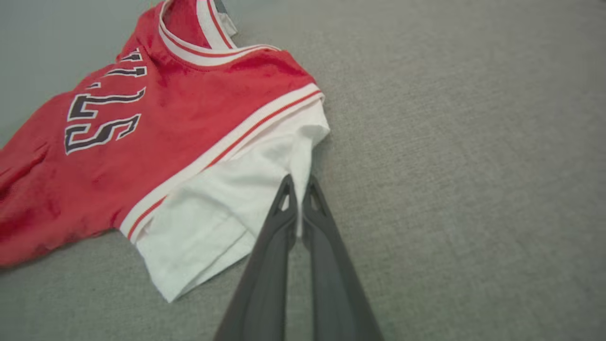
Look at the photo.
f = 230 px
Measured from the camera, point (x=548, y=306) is 3.6 inches away.
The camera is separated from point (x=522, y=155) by 4.8 inches.
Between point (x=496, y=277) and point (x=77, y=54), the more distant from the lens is point (x=77, y=54).
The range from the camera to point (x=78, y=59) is 22.9 inches.
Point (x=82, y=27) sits 20.6 inches from the camera.
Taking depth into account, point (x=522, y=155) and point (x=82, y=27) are 32.5 inches apart.
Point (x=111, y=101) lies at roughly 8.0 inches from the camera.
